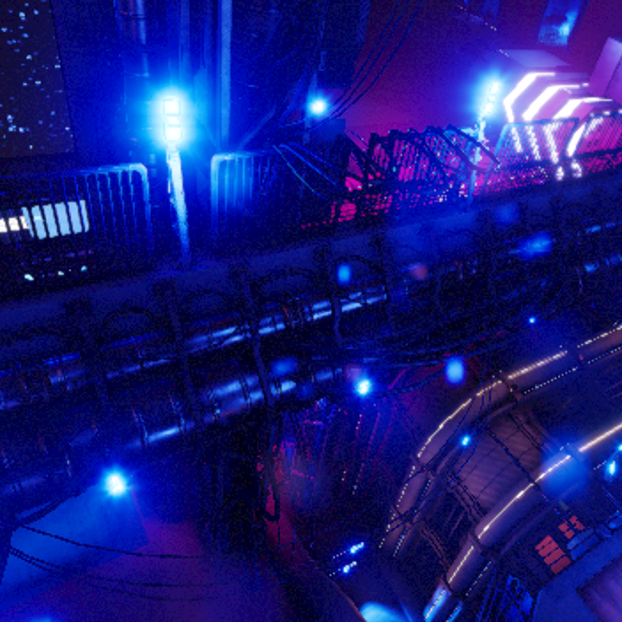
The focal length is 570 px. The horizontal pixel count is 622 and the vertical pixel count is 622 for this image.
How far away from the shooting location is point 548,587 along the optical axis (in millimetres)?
14091

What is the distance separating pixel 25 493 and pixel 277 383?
16.2 feet

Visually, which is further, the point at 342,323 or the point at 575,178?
the point at 575,178

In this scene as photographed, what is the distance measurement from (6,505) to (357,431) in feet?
78.2

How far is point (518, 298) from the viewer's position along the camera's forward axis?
15.6 m

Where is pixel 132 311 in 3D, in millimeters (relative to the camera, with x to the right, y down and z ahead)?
(-3341, 13, 11538)

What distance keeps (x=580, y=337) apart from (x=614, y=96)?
73.9 ft

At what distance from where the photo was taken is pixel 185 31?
41.3ft

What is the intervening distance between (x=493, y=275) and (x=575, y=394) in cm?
1542

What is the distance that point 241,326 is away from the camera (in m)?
12.2

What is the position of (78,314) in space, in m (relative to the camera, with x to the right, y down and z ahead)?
(-3.97, 0.08, 10.66)

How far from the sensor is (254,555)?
22446mm

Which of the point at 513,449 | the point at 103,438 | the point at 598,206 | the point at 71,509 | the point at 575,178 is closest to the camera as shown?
the point at 103,438

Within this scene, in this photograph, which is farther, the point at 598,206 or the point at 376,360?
the point at 598,206

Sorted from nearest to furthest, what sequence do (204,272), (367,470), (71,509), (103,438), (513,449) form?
1. (103,438)
2. (204,272)
3. (513,449)
4. (71,509)
5. (367,470)

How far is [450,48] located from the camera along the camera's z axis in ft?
201

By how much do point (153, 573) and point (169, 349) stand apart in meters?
19.6

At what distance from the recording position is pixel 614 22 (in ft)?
153

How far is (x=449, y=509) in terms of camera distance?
93.5 ft

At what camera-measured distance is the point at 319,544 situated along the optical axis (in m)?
34.5

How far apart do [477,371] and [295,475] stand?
12747mm

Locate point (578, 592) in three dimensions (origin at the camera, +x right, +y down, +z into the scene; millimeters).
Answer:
(7231, 7611, 14324)

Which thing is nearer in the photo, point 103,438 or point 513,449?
point 103,438
